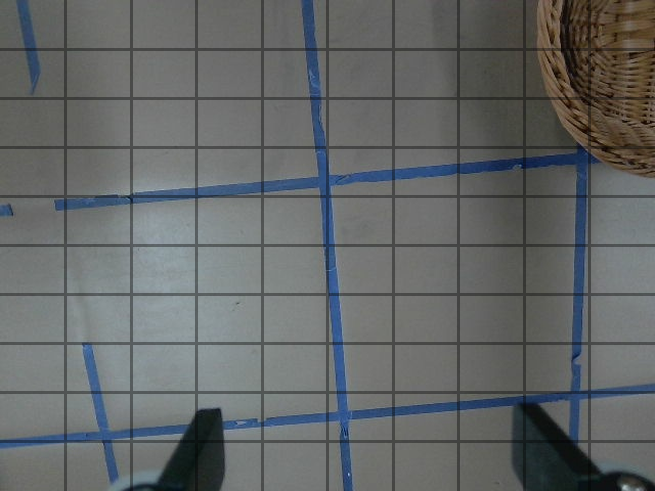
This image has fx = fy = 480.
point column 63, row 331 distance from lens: 46 centimetres
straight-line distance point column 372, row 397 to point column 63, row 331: 31 centimetres
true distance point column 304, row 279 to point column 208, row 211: 11 centimetres
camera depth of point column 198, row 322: 46 centimetres
